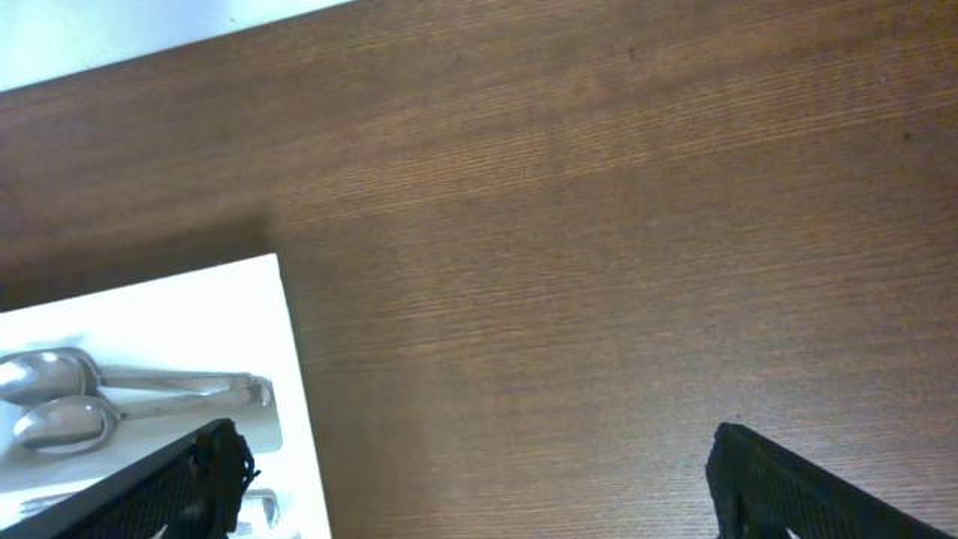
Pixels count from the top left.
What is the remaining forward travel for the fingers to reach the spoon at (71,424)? 18.1cm or so.
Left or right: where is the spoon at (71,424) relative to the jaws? I'd say left.
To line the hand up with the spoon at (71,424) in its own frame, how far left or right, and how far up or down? Move the gripper 27.7cm to the left and 16.3cm down.
